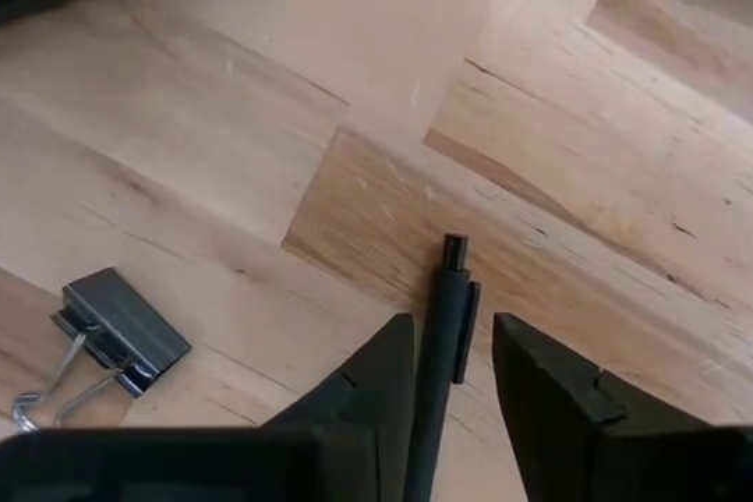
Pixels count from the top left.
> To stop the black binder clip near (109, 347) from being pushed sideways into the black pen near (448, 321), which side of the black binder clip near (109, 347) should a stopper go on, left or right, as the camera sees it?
Right
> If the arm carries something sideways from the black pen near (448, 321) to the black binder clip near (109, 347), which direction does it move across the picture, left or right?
Left
